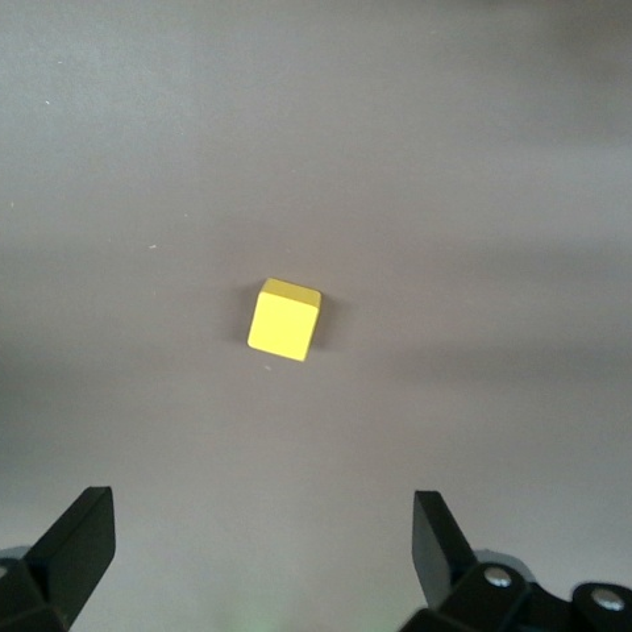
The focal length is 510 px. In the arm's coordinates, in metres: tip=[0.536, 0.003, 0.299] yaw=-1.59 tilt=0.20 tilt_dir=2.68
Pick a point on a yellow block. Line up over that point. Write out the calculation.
Yellow block: pixel (289, 308)
Going straight down, the gripper lands at: (315, 285)
Offset right in the image ~ -0.019 m
Offset up in the image ~ -0.008 m
Image right, in the arm's axes = (cos(yaw), sin(yaw)) = (cos(-1.59), sin(-1.59)) = (-0.019, -1.000)
Image up, in the arm's axes = (-sin(yaw), cos(yaw)) = (1.000, -0.019)
Move = offset right * image right + offset up * image up = -0.019 * (-0.019, -1.000) + (-0.008) * (1.000, -0.019) = (-0.008, 0.019) m
New position = tip + move = (0.536, 0.003) + (-0.008, 0.019) = (0.528, 0.022) m
Length of the move = sqrt((-0.008)**2 + 0.019**2) = 0.021 m
Lined up before moving (within 0.02 m)? 0.021 >= 0.02, so no
